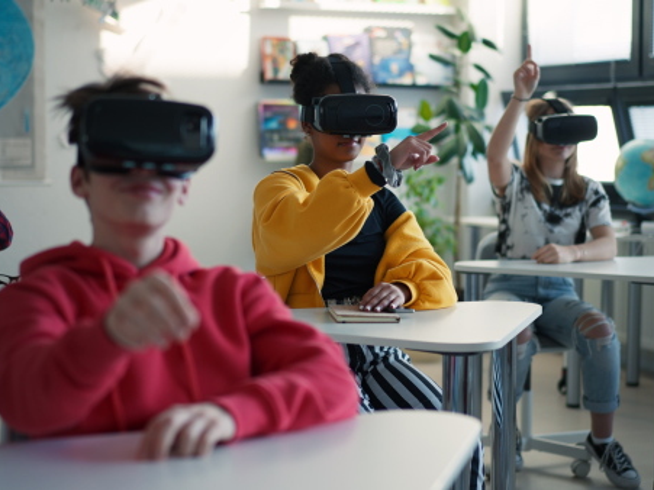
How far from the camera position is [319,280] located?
7.82 feet

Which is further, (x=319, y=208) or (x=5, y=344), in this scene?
(x=319, y=208)

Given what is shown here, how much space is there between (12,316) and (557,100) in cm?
281

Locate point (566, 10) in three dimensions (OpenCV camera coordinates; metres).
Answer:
(1.33, -1.30, 5.66)

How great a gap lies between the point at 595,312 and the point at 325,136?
4.34ft

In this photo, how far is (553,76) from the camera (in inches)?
227

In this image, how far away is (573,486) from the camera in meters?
3.28

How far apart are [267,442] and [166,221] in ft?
0.94

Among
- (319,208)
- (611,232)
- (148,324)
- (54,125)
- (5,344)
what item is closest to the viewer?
(148,324)

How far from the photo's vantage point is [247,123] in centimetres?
555

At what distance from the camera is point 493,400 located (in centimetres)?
237

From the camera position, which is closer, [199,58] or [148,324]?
[148,324]

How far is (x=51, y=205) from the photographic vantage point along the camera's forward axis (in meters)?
5.29

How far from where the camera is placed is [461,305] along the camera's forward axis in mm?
2490

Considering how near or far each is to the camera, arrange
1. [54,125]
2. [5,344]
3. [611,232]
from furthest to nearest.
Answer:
[54,125]
[611,232]
[5,344]

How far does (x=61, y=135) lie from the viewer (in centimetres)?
523

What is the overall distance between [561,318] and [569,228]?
0.39 m

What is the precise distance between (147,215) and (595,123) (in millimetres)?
2451

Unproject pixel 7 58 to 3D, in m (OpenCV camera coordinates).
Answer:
(-1.60, -0.93, 5.13)

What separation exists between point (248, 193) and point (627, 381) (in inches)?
87.8

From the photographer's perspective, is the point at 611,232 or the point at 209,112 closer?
the point at 209,112

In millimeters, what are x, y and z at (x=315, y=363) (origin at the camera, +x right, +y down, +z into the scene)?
(-14, 145, 1253)

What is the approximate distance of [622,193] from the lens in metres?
4.41
